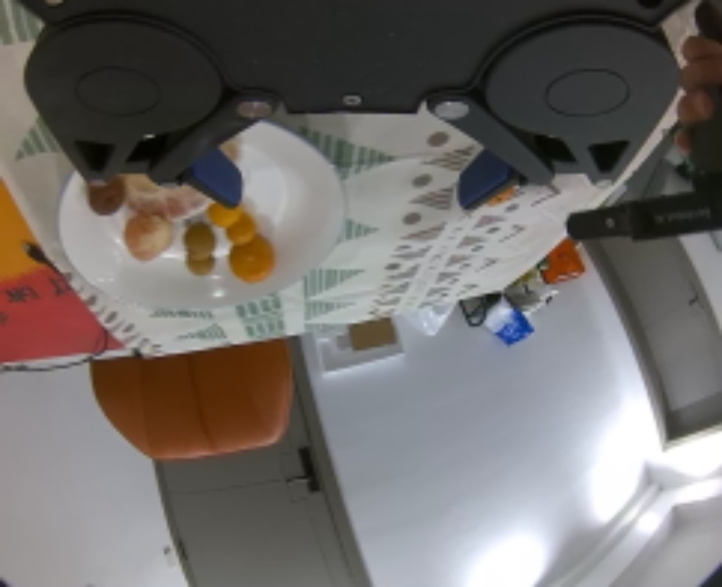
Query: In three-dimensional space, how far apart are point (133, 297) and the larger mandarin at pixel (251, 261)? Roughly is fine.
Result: About 0.11 m.
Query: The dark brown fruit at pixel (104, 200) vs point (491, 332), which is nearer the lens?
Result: Should be the dark brown fruit at pixel (104, 200).
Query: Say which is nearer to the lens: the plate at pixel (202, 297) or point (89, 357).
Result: The plate at pixel (202, 297) is nearer.
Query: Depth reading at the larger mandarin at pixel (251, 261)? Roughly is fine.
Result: That's 0.26 m.
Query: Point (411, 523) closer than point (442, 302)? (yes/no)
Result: no
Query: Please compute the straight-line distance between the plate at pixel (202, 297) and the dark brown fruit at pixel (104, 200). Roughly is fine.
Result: Close to 0.14 m.
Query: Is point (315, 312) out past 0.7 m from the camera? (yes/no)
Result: no
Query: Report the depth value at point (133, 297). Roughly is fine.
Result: Its depth is about 0.24 m.
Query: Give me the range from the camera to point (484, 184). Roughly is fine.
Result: Close to 0.11 m.
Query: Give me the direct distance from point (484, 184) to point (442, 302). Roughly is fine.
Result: I'd say 0.49 m.
